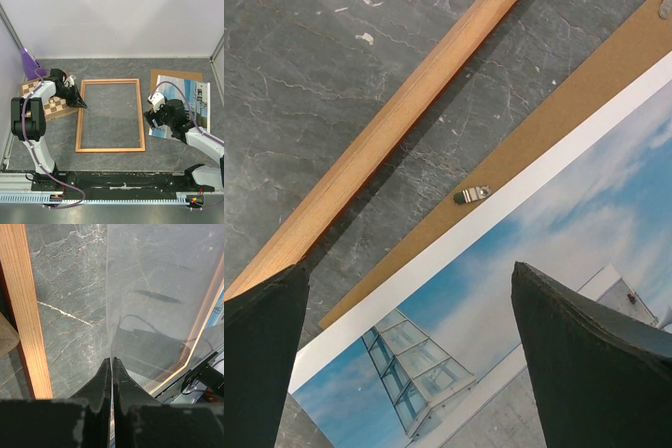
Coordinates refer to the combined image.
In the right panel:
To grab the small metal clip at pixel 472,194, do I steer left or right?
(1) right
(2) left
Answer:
(1) right
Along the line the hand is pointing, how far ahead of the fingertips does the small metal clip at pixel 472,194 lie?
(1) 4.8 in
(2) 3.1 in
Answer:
(2) 3.1 in
